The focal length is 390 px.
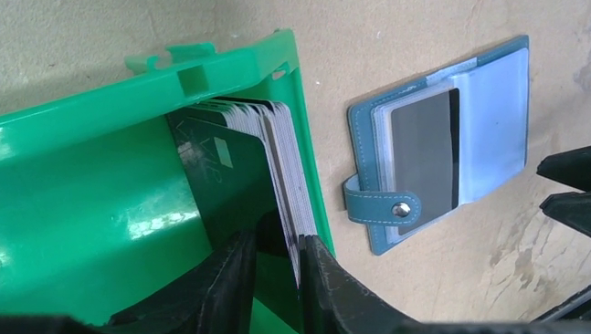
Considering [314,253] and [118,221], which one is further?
[118,221]

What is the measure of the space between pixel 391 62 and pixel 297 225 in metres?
0.14

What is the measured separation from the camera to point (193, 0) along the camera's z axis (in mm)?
168

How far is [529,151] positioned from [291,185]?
0.27 meters

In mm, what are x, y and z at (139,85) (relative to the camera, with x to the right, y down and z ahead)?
(-40, -21, 100)

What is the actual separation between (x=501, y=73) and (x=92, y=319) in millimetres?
276

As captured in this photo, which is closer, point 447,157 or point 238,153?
point 238,153

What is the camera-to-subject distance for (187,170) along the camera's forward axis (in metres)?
0.18

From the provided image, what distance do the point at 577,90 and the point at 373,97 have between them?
22.2 cm

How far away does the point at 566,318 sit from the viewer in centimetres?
43.5

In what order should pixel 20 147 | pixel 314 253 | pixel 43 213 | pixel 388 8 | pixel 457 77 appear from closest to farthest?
pixel 20 147, pixel 314 253, pixel 43 213, pixel 388 8, pixel 457 77

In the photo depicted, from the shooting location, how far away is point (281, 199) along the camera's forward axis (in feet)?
0.41

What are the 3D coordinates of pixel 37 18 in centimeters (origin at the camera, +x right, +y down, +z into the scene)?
(-9.4, -5.4, 14.4)

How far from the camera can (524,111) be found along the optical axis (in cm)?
28.2

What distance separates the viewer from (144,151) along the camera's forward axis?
0.17 m

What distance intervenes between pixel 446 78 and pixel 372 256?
0.12 meters

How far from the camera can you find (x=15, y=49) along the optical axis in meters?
0.14

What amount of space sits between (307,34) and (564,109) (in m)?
0.25

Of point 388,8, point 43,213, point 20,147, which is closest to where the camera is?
point 20,147

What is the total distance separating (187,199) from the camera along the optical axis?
0.18 m

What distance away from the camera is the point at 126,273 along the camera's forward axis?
178 mm

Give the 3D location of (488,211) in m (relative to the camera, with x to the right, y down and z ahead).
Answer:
(0.154, 0.035, 0.310)

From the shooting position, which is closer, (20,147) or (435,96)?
(20,147)
